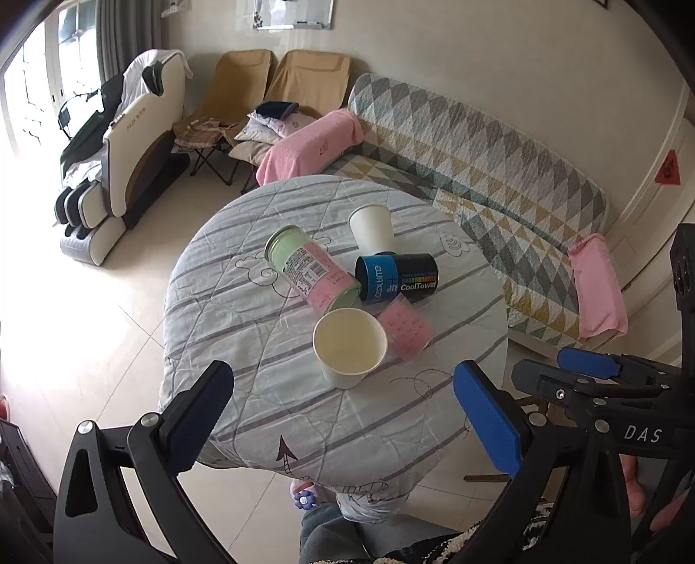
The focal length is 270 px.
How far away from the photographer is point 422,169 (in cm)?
124.4

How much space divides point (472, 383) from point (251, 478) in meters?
0.998

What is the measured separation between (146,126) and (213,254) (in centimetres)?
145.9

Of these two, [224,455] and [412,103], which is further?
[412,103]

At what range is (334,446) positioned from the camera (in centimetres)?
26.5

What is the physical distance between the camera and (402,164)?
1.270 metres

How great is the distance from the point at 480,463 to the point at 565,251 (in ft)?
3.931

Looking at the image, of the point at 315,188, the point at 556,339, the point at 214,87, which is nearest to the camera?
the point at 315,188

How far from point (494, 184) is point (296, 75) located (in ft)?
4.262

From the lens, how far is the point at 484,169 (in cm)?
110.7

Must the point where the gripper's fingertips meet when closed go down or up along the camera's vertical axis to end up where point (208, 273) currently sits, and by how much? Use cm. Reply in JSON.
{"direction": "up", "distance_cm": 5.3}

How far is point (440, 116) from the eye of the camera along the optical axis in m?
1.067

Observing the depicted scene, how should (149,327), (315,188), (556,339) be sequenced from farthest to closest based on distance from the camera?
(149,327)
(556,339)
(315,188)

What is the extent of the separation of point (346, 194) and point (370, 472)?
1.589 ft

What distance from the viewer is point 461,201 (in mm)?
1183

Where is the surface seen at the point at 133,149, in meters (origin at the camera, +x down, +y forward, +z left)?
(-0.777, 1.027, 1.187)

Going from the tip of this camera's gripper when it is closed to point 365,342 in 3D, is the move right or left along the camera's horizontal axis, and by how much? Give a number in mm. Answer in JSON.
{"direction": "right", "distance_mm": 25}

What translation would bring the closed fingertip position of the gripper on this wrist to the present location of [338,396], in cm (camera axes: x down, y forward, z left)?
(9.8, 17.0, 0.3)

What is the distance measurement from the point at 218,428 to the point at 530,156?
1.540 metres

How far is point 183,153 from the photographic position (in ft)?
5.356

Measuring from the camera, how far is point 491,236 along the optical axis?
1051 mm

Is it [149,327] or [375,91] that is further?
[375,91]

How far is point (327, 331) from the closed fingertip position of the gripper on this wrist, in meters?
0.140

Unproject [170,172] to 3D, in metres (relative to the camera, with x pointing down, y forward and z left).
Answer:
(-0.824, 1.526, 1.234)

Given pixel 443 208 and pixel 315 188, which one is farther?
pixel 443 208

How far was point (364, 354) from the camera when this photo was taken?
26.4cm

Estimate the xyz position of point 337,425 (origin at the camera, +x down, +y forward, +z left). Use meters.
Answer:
(0.162, 0.280, 0.005)
